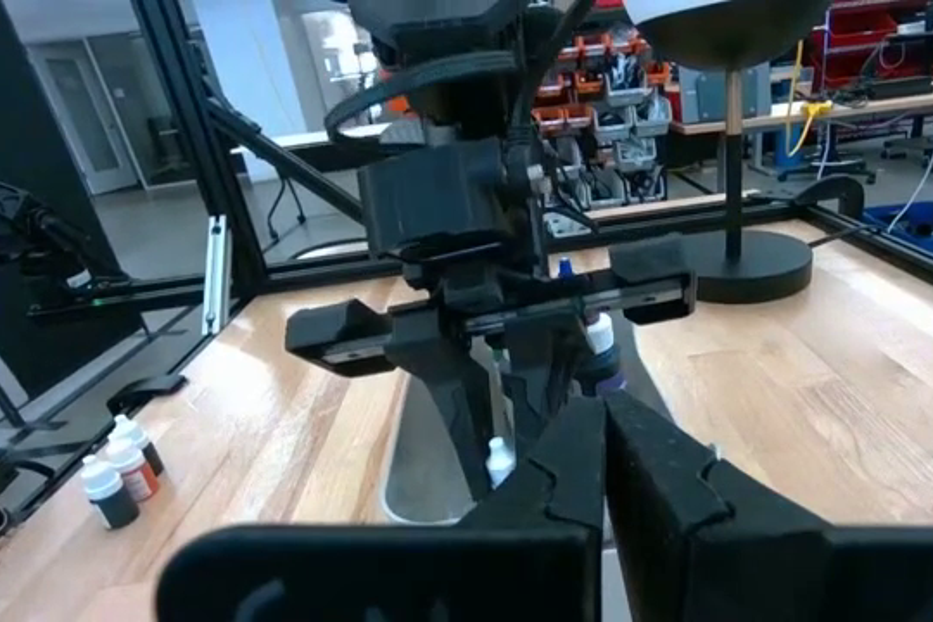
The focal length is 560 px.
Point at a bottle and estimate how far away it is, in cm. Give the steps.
Location: (104, 489)
Edge pixels: (85, 456), (126, 524)
Span in the image = sqrt((126 - 85)**2 + (524 - 456)**2) = 79 px
True span ~ 4.9 cm
Depth = focal length * true span / span in the image = 560 * 4.9 / 79 = 34.7 cm
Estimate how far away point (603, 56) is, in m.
2.125
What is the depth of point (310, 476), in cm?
37.1
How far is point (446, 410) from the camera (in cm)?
24.2
